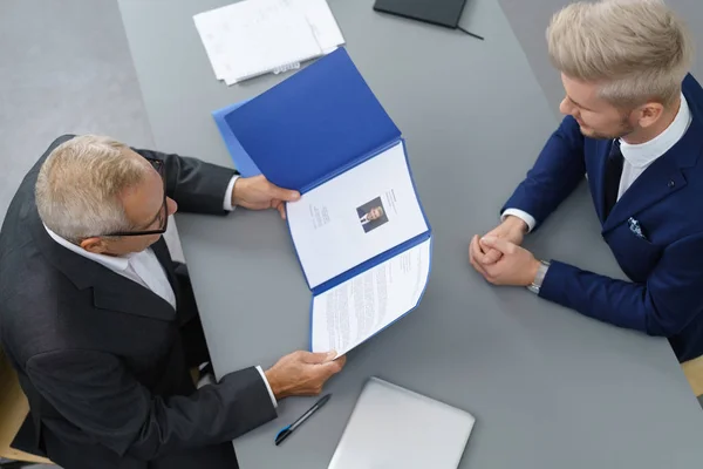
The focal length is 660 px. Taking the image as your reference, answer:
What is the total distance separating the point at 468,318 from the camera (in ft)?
4.46

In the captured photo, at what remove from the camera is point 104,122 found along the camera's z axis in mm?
2828

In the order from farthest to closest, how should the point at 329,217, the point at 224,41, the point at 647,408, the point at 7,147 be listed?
the point at 7,147 → the point at 224,41 → the point at 329,217 → the point at 647,408

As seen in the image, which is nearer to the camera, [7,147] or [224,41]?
[224,41]

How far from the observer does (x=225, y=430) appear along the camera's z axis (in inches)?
51.6

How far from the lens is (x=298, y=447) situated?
4.10 feet

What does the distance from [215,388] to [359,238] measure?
0.43 metres

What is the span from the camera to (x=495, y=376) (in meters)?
1.29

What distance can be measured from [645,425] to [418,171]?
71cm

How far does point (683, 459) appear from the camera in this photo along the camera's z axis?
3.91 feet

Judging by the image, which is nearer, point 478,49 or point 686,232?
point 686,232

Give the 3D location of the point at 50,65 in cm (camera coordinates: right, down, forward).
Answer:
(-136, -77, 301)

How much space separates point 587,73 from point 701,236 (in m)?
0.36

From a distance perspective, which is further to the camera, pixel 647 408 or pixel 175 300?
pixel 175 300

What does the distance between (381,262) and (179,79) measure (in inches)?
30.3

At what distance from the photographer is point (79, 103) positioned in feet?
9.50

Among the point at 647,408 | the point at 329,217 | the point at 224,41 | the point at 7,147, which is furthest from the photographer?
the point at 7,147

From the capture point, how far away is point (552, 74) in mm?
2684

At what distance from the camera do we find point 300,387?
1286 millimetres

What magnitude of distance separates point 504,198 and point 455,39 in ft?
1.66

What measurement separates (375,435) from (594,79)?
2.54 ft

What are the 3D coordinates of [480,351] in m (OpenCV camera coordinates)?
(0.26, 0.23, 1.32)

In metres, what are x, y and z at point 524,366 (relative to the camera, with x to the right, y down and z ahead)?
(0.34, 0.26, 1.30)
